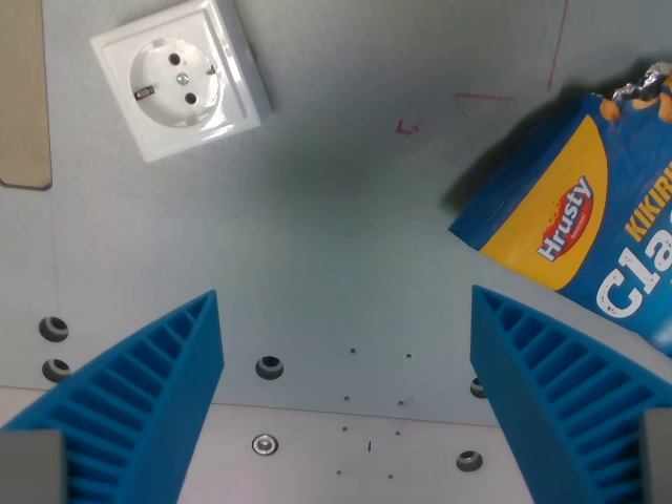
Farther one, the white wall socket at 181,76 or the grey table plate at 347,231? grey table plate
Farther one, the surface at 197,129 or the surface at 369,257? surface at 369,257
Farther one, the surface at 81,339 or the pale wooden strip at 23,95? surface at 81,339
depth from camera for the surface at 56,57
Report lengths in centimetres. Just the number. 40.2
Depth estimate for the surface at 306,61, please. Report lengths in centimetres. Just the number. 40.6
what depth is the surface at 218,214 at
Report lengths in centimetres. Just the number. 45.1
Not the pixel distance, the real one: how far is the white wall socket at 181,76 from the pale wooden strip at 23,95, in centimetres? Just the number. 12.2
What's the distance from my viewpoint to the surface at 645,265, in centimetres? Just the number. 43.6
